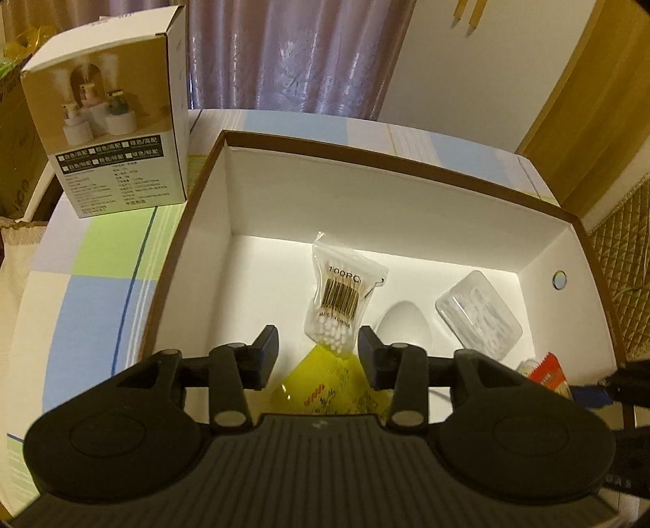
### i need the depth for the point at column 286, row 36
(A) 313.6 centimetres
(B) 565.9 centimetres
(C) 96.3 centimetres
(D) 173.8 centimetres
C

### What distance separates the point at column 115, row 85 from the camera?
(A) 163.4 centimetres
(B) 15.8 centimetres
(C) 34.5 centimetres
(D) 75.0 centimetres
B

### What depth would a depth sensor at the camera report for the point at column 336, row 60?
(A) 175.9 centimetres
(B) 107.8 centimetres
B

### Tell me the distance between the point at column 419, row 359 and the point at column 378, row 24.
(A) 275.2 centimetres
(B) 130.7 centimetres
B

